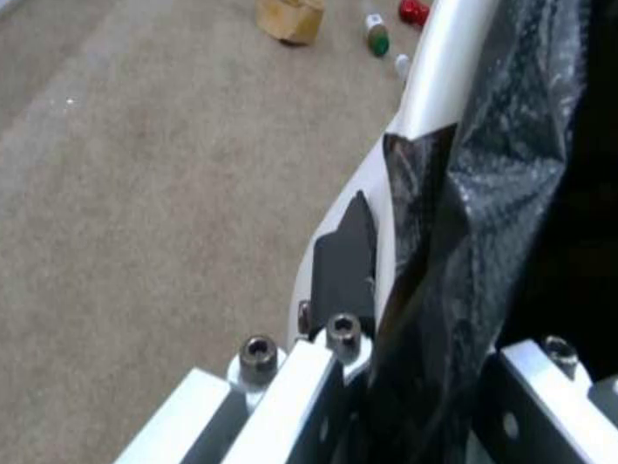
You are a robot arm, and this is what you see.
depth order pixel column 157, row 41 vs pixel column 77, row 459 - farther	Pixel column 157, row 41
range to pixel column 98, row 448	405 millimeters
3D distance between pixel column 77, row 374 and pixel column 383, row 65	791 millimeters
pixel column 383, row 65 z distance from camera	987 millimeters
